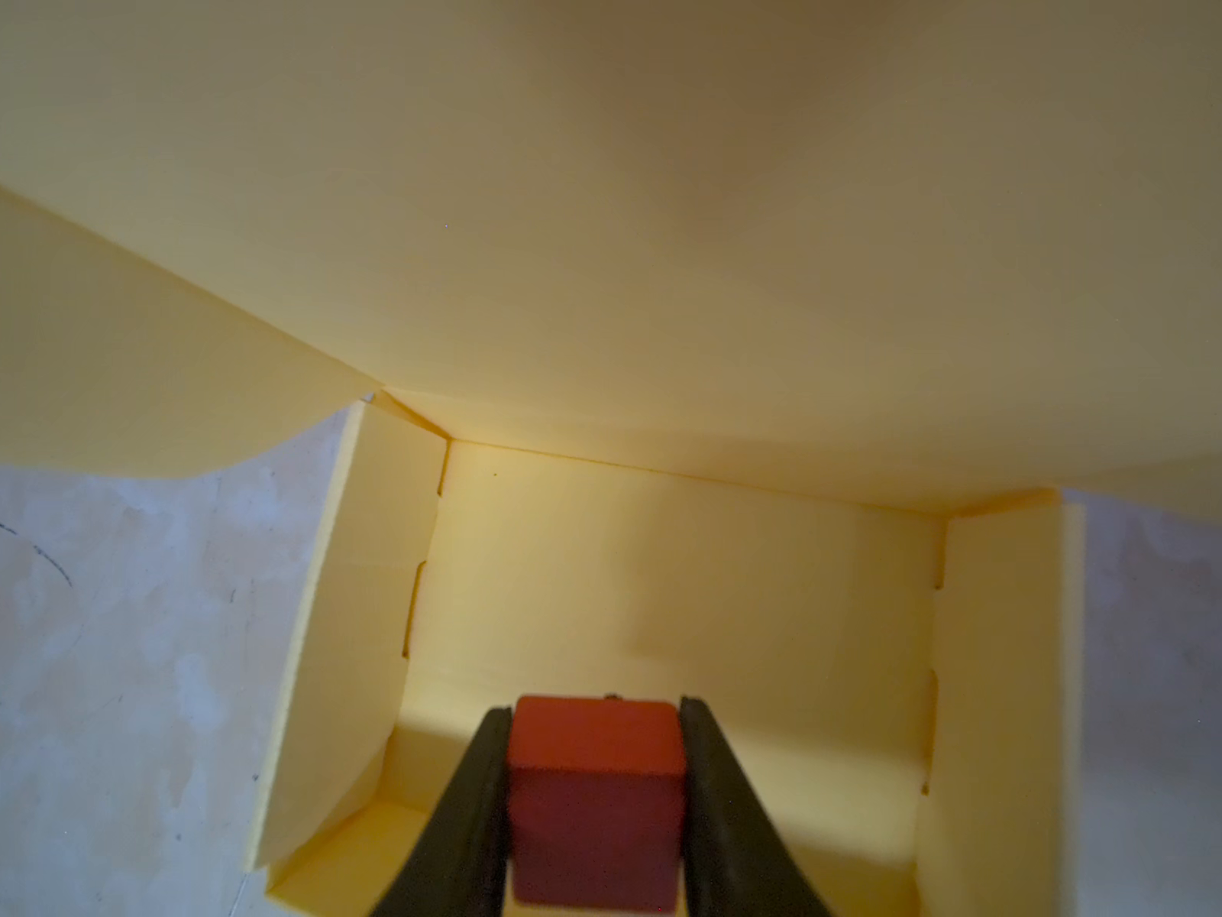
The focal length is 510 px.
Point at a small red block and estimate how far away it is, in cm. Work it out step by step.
Pixel: (599, 766)
Edges: (508, 800), (683, 807)
Size in the image = √((683 - 508)² + (807 - 800)²) = 175 px
Real size ≈ 2.6 cm
Distance = focal length × real size / size in the image = 510 × 2.6 / 175 = 7.6 cm
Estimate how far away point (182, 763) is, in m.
0.162
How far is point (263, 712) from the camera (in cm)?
16.0
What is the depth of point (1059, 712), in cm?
9.5
